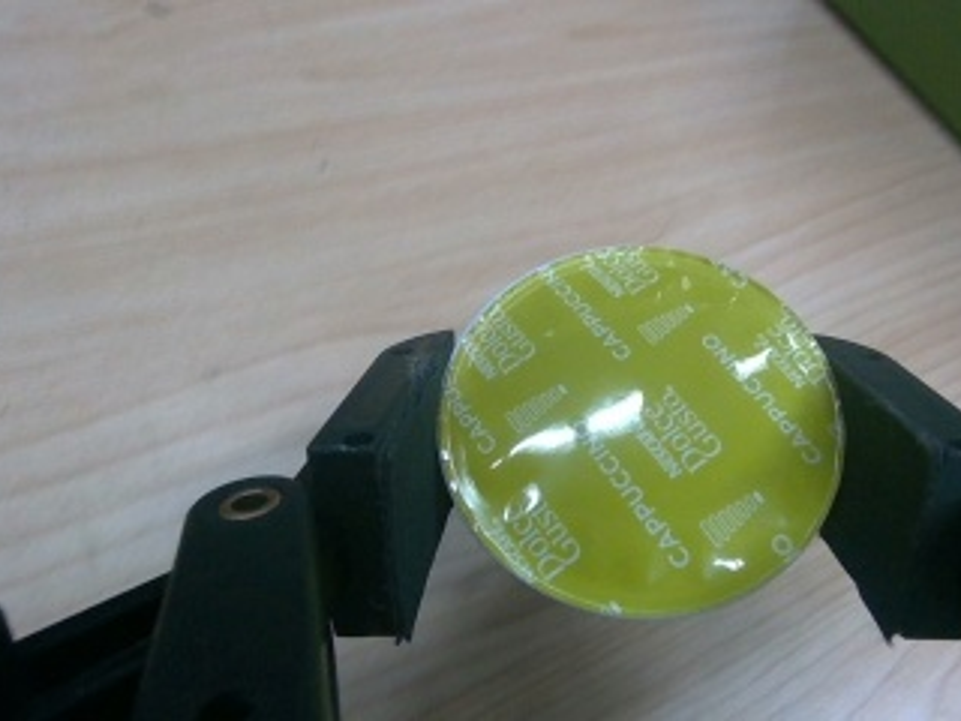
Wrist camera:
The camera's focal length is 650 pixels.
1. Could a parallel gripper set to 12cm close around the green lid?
Yep
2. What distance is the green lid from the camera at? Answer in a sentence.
The camera is 8.3cm from the green lid.
